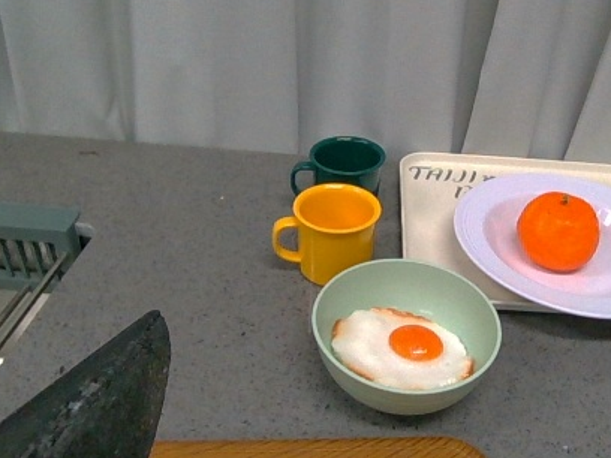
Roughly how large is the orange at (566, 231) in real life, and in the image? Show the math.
Physical size ~ 7.3 cm
Opposite edges: (517, 231), (599, 231)
Size in pixels = 599 - 517 = 82 px
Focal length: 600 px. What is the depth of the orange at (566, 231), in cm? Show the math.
Distance = focal length * physical size / size in pixels = 600 * 7.3 / 82 = 53.4 cm
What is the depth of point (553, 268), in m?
0.558
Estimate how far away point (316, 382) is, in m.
0.443
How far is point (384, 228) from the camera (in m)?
0.618
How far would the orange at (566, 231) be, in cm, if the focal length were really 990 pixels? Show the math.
Distance = focal length * physical size / size in pixels = 990 * 7.3 / 82 = 88.1 cm
